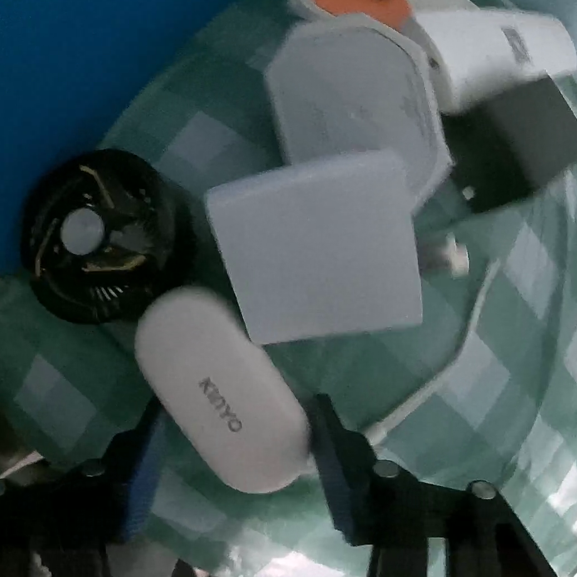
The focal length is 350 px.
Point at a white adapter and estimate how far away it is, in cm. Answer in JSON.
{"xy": [221, 388], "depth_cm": 10.1}
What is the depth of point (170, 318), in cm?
10.0
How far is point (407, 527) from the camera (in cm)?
5.6
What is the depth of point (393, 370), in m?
0.121
